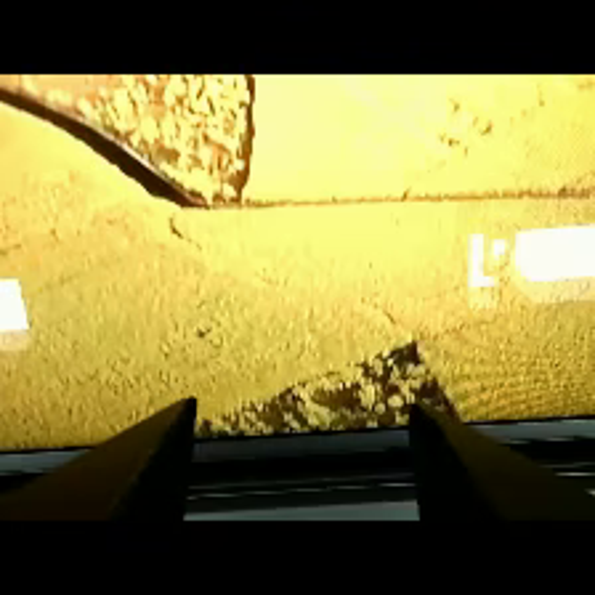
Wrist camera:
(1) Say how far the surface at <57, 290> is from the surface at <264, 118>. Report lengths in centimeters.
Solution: 12.1 cm
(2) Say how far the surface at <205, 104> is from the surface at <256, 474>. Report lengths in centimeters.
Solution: 18.1 cm
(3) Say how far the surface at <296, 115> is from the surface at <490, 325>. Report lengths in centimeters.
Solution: 13.0 cm
